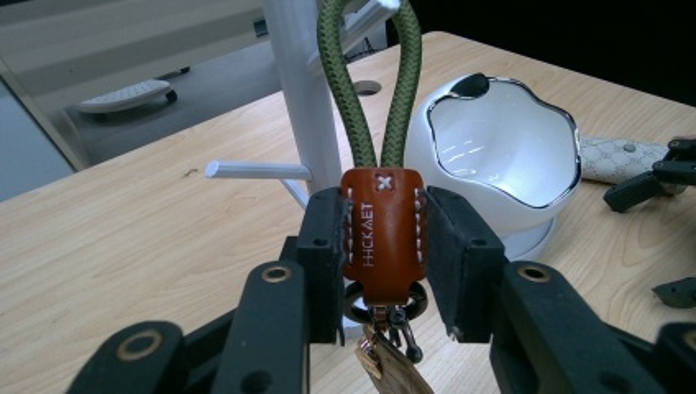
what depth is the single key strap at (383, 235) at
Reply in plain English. I'd estimate 9.3 centimeters.
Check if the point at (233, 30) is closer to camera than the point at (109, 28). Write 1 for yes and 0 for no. 0
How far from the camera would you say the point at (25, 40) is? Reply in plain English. 108.9 centimeters or so.
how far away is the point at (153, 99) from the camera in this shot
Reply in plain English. I'd estimate 181.4 centimeters.
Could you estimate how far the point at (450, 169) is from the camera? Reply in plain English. 31.7 centimeters from the camera.
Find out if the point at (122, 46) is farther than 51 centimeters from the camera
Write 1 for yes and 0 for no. 1
